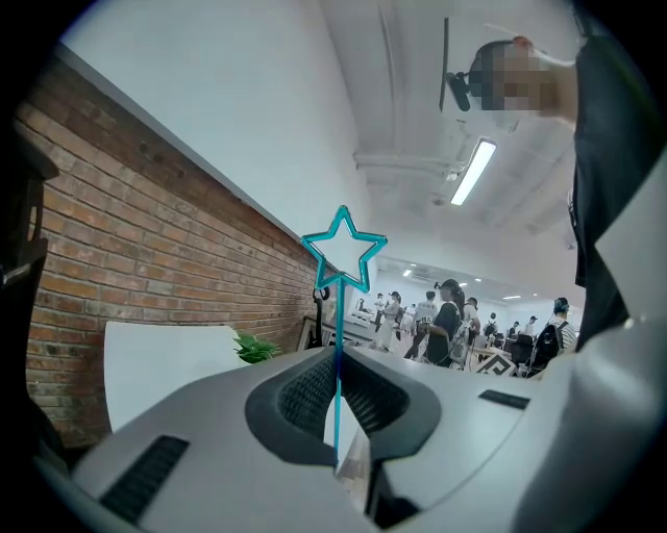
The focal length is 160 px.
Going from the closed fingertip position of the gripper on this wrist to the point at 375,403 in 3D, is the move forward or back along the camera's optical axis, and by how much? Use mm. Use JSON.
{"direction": "back", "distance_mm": 43}

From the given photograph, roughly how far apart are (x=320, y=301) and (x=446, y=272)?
9.988ft

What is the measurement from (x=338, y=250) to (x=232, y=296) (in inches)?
52.97

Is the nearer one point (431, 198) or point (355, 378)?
point (355, 378)

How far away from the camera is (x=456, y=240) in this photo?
111.71 inches

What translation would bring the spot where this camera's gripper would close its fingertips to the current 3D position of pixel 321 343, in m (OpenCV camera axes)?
(-0.124, 0.575, 1.116)

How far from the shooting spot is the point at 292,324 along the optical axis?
1549 millimetres

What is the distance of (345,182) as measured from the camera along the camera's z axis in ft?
5.671

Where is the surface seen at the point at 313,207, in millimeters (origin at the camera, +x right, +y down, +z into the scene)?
(-181, -484, 1221)

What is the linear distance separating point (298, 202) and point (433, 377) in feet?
3.725

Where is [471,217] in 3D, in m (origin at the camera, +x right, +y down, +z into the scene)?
(2.847, -1.057, 2.611)

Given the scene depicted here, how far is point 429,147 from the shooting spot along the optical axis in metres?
1.601

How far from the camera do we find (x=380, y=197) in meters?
2.920

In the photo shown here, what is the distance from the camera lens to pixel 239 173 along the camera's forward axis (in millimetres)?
578

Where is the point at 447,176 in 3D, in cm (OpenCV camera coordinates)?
(137.2, -111.7, 153.1)

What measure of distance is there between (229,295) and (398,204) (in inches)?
127.93

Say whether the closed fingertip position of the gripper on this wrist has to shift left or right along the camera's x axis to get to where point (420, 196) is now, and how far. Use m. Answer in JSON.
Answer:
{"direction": "right", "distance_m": 1.559}

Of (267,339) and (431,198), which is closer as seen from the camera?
(267,339)

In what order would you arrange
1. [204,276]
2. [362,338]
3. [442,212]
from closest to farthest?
1. [204,276]
2. [362,338]
3. [442,212]

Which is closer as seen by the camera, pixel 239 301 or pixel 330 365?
pixel 330 365

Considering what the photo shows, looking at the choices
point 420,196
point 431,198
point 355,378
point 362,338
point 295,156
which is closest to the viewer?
point 355,378

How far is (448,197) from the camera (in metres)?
2.158

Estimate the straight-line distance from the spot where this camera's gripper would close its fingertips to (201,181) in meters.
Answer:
0.864

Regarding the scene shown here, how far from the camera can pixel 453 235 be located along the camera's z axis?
286.5cm

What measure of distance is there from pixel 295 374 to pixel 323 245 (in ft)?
4.954

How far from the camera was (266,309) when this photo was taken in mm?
1139

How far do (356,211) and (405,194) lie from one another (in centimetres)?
113.1
